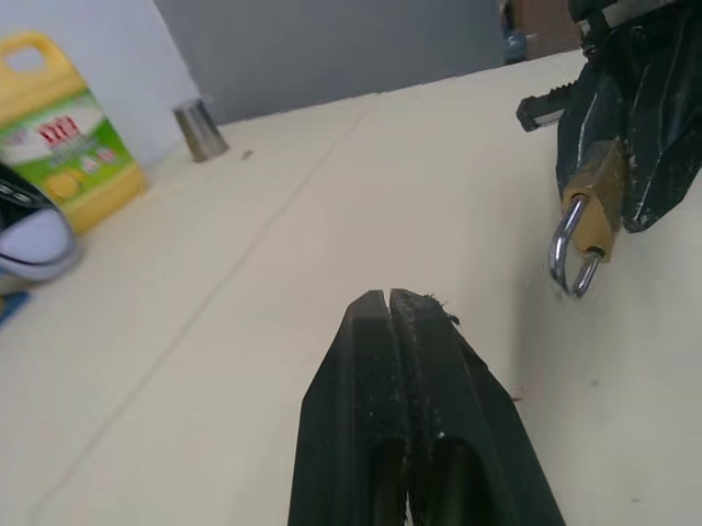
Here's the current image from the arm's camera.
Of pixel 644,50 and pixel 614,471, the one sitting further away is pixel 614,471.
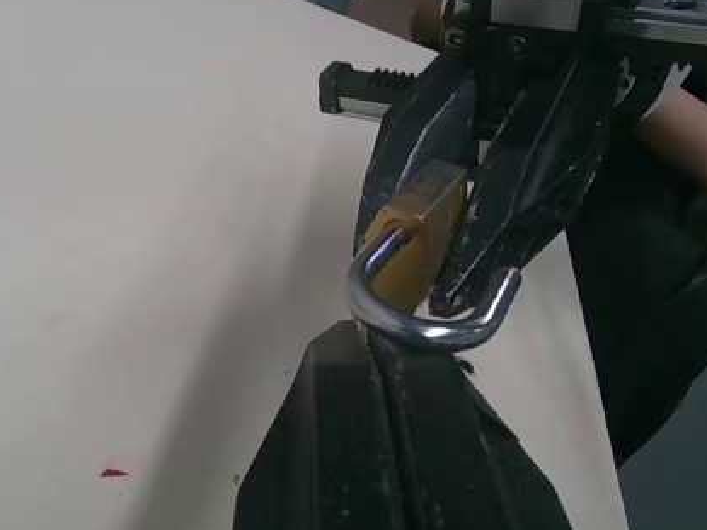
Of pixel 520,77 and pixel 549,421, the one sitting further away is pixel 549,421.
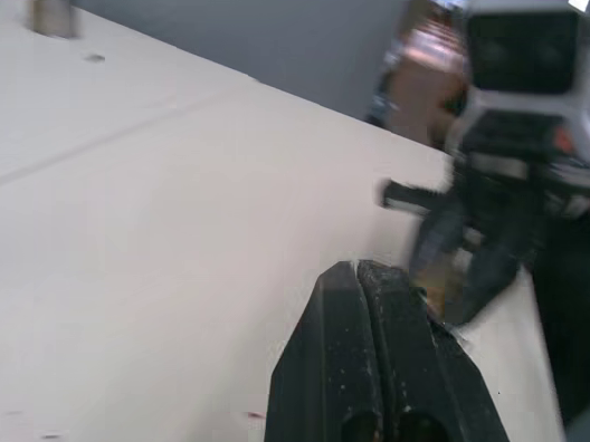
Of pixel 473,322 and pixel 559,211, the one sitting further away is pixel 559,211.
